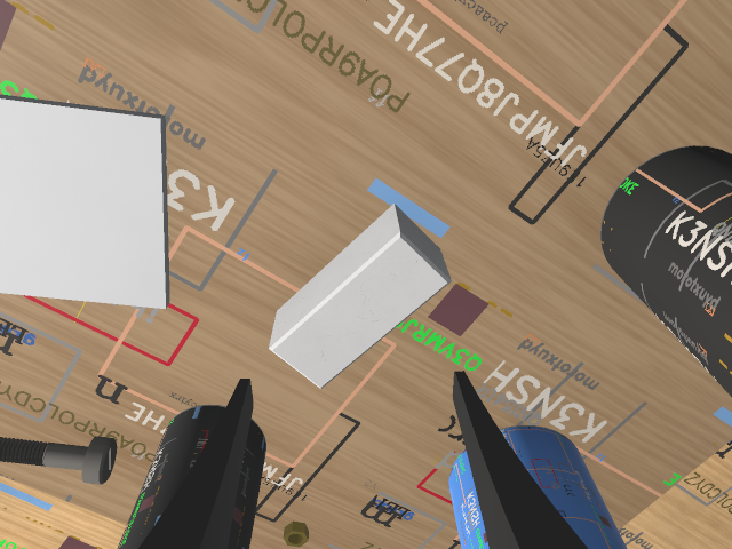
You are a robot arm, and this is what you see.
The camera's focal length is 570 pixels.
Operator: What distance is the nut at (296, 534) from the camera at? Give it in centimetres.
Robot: about 33.6 centimetres
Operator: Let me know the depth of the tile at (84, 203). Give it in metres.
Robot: about 0.233 metres
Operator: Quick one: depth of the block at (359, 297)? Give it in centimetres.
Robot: about 22.7 centimetres
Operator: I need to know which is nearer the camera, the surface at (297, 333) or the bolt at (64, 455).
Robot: the surface at (297, 333)
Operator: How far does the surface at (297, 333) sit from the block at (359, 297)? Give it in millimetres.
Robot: about 30 millimetres
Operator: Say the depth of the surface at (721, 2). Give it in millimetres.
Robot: about 212 millimetres
